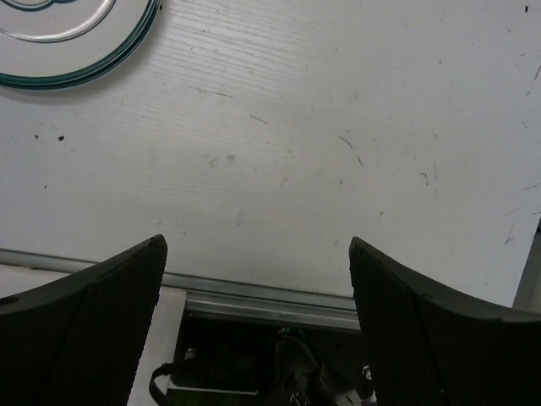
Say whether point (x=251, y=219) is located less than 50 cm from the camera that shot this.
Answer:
Yes
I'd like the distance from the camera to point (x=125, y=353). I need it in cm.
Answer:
~10.8 cm
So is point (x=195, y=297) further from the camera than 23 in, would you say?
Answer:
No
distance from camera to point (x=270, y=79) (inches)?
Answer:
~10.8 in
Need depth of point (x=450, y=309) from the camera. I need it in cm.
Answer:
~7.1 cm
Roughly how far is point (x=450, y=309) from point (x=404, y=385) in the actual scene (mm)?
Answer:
~31 mm
